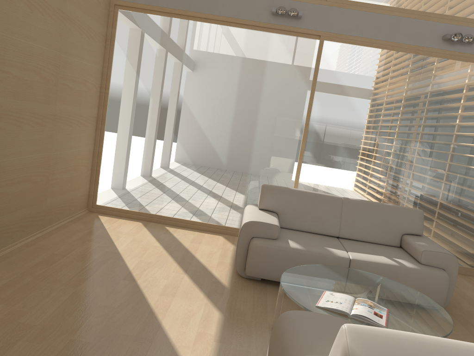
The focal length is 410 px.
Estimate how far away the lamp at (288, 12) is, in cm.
489.4
